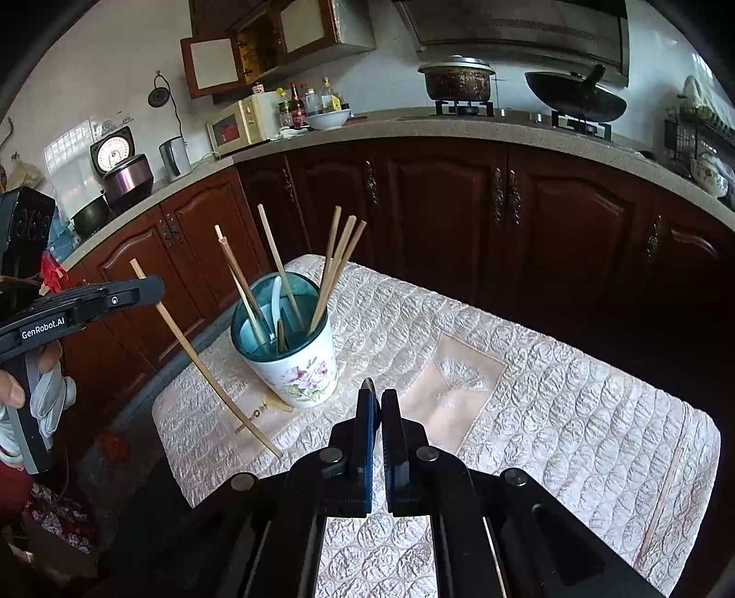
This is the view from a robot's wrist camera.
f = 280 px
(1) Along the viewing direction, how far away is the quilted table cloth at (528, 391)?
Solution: 30.1 centimetres
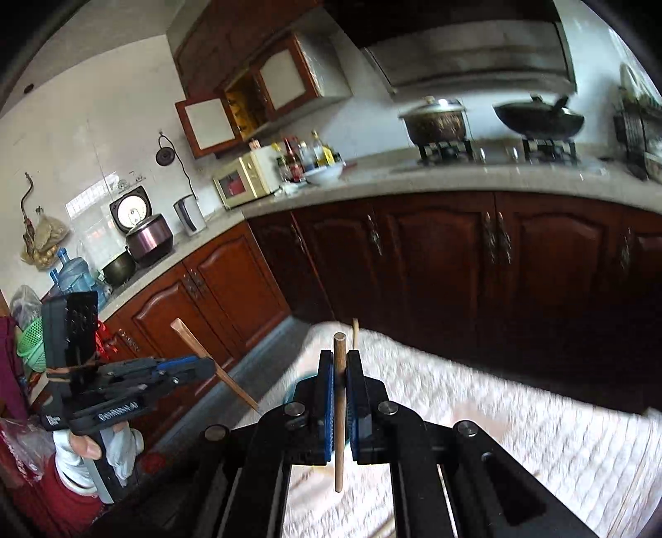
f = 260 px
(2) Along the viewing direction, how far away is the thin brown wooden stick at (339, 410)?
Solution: 11.8 centimetres
